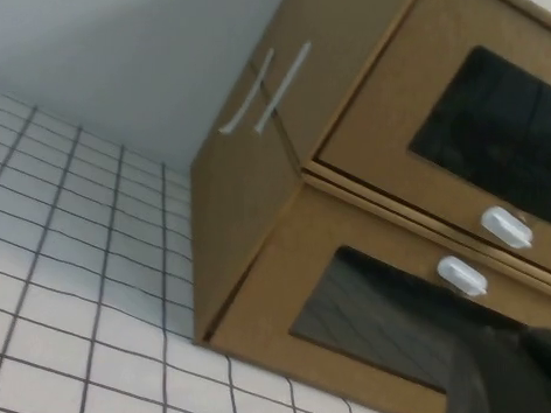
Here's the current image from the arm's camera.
the spot at pixel (39, 174) distance from viewpoint (cm)	56.6
the pale wall located at (82, 26)/the spot at pixel (459, 301) closer to camera	spot at pixel (459, 301)
which farther the spot at pixel (58, 117) or the spot at pixel (392, 25)	spot at pixel (58, 117)
